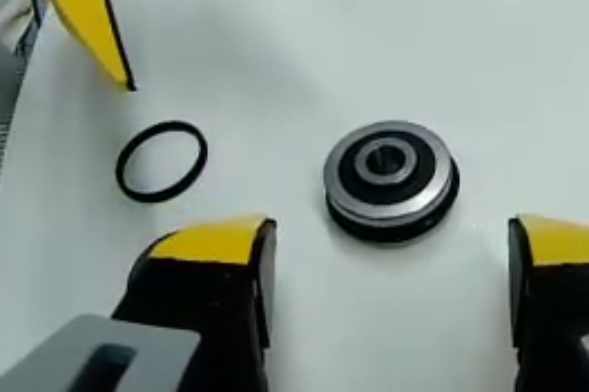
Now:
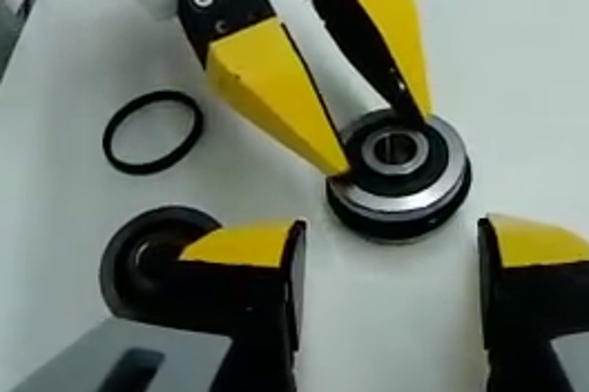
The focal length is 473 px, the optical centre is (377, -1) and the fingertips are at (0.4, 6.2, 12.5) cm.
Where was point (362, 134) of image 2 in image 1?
[355, 148]
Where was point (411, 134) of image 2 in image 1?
[399, 145]
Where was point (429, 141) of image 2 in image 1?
[416, 150]
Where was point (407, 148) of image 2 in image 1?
[396, 158]
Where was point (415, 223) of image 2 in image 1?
[407, 227]
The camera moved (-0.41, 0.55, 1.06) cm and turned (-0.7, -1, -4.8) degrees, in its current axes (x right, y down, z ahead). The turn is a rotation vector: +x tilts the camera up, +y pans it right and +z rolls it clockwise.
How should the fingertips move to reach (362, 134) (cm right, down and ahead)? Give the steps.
In image 1: (355, 148)
Lens distortion: too large to triangulate
Depth ≈ 13.6 cm
Right of the camera = (x - centre x) * depth / focal length = (362 - 377) * 13.6 / 473 = -0.4 cm
Down from the camera = (y - centre y) * depth / focal length = (134 - (-1)) * 13.6 / 473 = 3.9 cm
From the fingertips = (right, down, depth) - fingertips = (-0.4, 3.9, 13.6) - (0.4, 6.2, 12.5) = (-0.8, -2.3, 1.1) cm
Between the fingers? no
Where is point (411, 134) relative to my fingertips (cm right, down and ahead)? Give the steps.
In image 1: (399, 145)
Lens distortion: small
Corrected for the turn = (399, 145) rotated by (0.7, 1, 4.8) degrees = (395, 140)
Parallax in x = 395 - 411 = -16 px
Pixels from centre = 395 - 377 = 18 px
Depth = (focal length * move right - pixels from centre * move ahead) / parallax = (473 * (-0.41) - 18 * 1.06) / (-16) = (-193.93 - 19.08) / (-16) = -213.01 / (-16) = 13.3 cm
Right of the camera = (x - centre x) * depth / focal length = (411 - 377) * 13.3 / 473 = 1.0 cm
Down from the camera = (y - centre y) * depth / focal length = (134 - (-1)) * 13.3 / 473 = 3.8 cm
From the fingertips = (right, down, depth) - fingertips = (1.0, 3.8, 13.3) - (0.4, 6.2, 12.5) = (0.6, -2.4, 0.8) cm
Between the fingers? no
